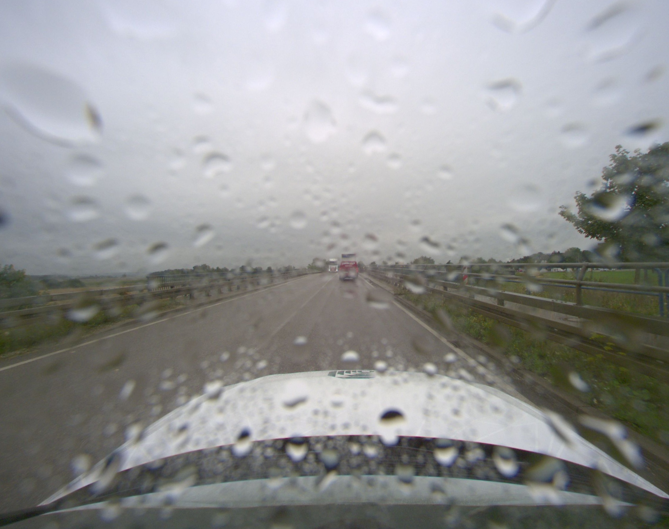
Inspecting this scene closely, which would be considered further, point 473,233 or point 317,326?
point 473,233

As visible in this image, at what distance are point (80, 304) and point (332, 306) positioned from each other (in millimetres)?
6807

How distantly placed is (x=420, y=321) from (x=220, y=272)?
13375 millimetres

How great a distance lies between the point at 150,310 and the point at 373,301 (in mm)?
7768

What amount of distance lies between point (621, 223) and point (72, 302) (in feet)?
58.5

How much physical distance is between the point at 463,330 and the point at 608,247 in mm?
6529

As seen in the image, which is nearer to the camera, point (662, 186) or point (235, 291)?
point (662, 186)

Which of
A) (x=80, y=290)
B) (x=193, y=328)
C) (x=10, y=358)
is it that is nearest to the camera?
(x=10, y=358)

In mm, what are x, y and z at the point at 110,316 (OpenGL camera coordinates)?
(-5995, -1367, -7905)

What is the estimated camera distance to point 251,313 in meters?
9.19

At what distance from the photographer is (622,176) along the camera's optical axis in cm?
1081

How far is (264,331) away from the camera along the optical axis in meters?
6.54

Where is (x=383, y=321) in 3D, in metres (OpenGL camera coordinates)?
(1.31, -1.48, -7.44)

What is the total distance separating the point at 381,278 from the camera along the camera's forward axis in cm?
2627

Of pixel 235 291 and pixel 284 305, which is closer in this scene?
pixel 284 305

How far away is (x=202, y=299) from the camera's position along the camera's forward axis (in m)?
12.5

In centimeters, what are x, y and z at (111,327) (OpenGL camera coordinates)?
(-551, -154, -729)

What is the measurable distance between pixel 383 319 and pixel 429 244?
8.11 metres

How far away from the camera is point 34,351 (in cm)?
557

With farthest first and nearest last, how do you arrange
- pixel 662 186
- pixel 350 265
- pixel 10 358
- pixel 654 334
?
pixel 350 265
pixel 662 186
pixel 10 358
pixel 654 334

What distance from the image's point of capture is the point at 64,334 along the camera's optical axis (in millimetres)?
6417

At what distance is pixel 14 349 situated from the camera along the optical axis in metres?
5.60

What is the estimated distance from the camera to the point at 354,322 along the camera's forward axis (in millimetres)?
7399
